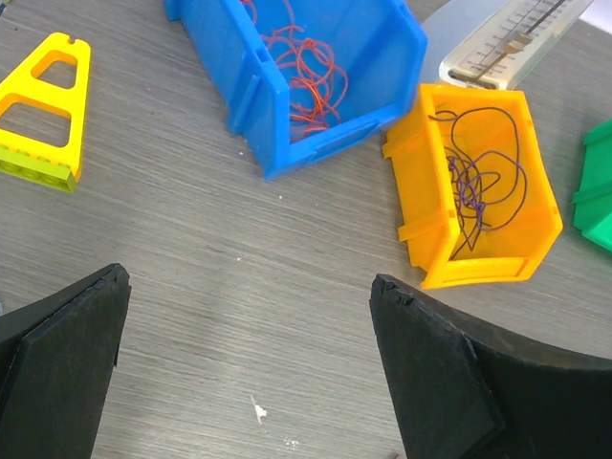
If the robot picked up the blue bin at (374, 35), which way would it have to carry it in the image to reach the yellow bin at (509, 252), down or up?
down
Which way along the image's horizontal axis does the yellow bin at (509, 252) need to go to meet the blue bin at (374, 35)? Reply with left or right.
left
